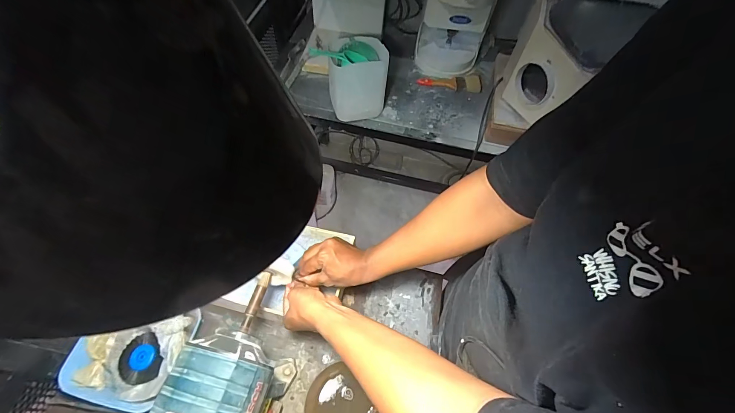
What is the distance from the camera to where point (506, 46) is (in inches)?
45.79

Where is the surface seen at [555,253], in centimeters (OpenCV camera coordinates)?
(17.6, 4.4, 30.6)

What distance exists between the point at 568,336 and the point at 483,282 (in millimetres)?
115

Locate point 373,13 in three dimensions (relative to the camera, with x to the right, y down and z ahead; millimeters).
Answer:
(18, -618, 1046)

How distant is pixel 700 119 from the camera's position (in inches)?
9.81

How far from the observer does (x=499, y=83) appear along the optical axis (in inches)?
37.47

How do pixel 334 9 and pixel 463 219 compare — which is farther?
pixel 334 9

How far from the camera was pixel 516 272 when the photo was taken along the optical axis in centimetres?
34.1

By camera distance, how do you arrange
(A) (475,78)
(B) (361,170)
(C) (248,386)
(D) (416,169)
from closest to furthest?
(C) (248,386) < (A) (475,78) < (B) (361,170) < (D) (416,169)

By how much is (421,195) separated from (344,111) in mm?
861

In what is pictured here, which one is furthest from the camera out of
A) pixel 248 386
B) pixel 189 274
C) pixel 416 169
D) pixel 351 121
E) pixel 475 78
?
pixel 416 169

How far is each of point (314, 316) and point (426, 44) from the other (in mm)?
962

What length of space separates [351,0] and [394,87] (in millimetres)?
282

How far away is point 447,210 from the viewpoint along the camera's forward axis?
45.1cm

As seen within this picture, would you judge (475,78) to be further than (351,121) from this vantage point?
Yes

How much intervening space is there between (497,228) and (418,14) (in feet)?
3.476

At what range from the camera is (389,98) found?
100.9cm

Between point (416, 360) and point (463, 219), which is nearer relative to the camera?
point (416, 360)

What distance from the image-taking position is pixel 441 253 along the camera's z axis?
47.3cm

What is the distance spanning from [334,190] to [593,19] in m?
1.128

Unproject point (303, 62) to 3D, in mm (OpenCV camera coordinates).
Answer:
(-200, -452, 1026)

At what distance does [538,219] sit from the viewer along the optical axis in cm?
32.4

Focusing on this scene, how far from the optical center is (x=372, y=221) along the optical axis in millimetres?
1539
